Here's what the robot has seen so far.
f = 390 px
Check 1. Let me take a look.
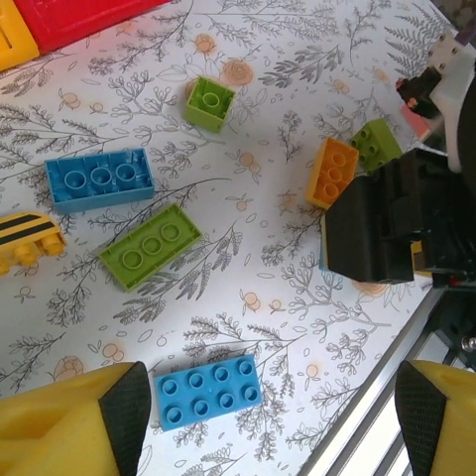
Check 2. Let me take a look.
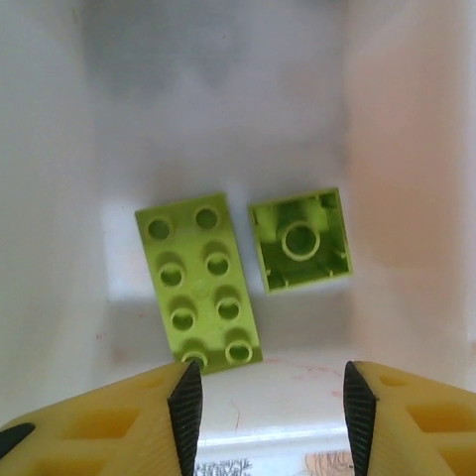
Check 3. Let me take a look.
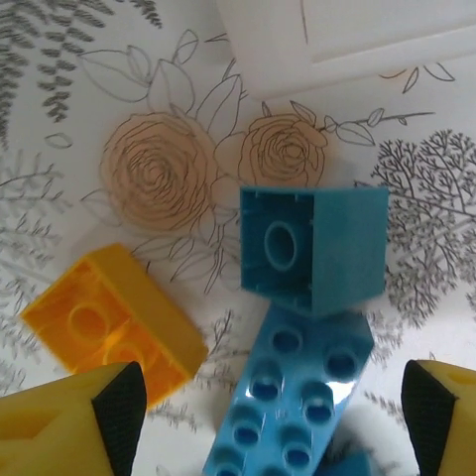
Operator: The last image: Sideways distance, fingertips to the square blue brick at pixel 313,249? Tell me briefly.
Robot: Maybe 1.0 cm to the right.
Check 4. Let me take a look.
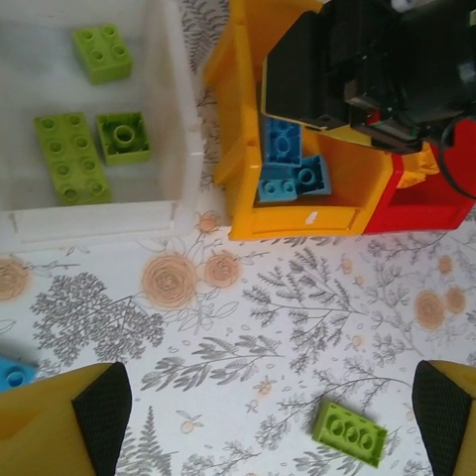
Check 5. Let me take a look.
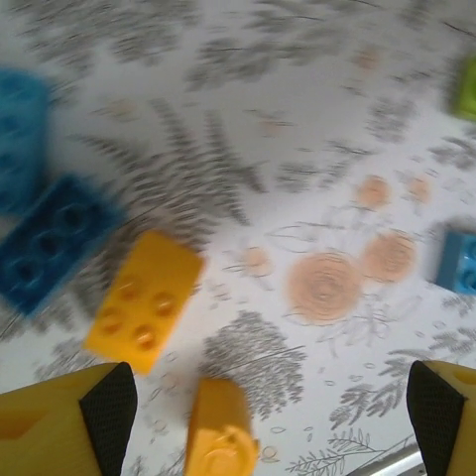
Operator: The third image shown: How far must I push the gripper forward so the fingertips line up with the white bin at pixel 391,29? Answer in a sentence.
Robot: That'd be 2.0 cm.
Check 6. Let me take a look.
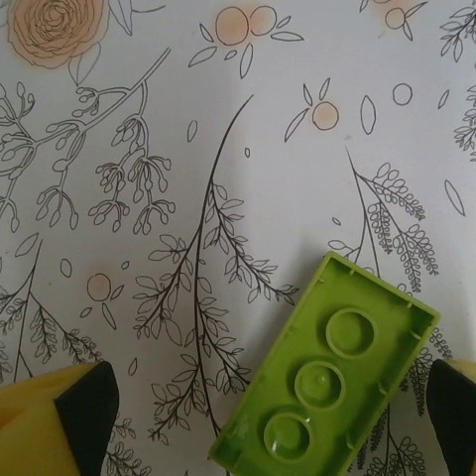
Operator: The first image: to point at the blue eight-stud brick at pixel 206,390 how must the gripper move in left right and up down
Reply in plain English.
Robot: Needs 3.8 cm to the left and 11.6 cm down to point at the blue eight-stud brick at pixel 206,390.
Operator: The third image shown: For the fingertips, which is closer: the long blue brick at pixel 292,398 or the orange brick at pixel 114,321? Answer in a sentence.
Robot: The answer is the long blue brick.
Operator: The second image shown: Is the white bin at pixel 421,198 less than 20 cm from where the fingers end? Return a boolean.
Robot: true
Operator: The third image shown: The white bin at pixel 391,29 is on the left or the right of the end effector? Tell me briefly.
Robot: From what I can see, right.
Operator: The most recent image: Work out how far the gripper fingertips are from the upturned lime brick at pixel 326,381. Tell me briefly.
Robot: Estimated at 1.7 cm.
